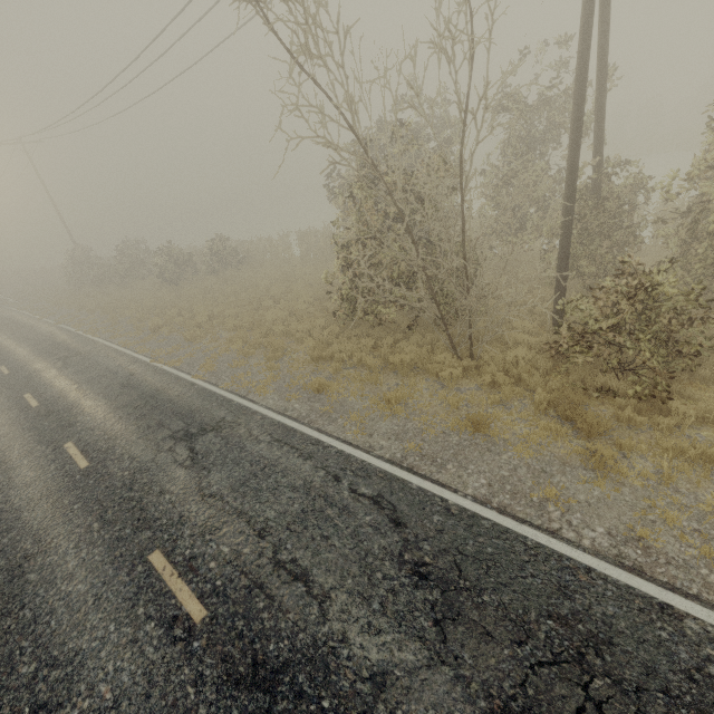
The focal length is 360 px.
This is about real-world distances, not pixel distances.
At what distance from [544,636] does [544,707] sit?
665 mm

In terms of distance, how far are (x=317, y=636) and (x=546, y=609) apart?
9.41 feet

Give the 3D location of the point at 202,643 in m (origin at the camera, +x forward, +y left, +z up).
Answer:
(4.76, 2.06, -3.82)

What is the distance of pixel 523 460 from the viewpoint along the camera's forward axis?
6.60 meters

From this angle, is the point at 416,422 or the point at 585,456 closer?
the point at 585,456

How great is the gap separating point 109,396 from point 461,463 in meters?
11.4

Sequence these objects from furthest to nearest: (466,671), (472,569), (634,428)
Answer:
1. (634,428)
2. (472,569)
3. (466,671)

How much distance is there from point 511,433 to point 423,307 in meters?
3.66

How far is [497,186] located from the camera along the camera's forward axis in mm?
12680

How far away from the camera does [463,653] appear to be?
163 inches

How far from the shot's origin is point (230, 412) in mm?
9672

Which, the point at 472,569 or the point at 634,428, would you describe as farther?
the point at 634,428

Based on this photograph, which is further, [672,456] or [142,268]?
[142,268]

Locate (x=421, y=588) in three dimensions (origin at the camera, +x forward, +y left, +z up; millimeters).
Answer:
(4836, -869, -3136)

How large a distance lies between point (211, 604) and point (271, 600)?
924 mm

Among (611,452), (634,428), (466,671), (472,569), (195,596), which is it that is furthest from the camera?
(634,428)

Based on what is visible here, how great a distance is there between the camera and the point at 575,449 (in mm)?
6457

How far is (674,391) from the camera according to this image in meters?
7.28

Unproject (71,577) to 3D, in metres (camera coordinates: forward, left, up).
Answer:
(6.08, 4.86, -3.75)

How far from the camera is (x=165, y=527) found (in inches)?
260

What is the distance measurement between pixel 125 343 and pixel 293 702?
17.1m

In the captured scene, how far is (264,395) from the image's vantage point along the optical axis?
33.8ft

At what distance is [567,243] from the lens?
9234 millimetres
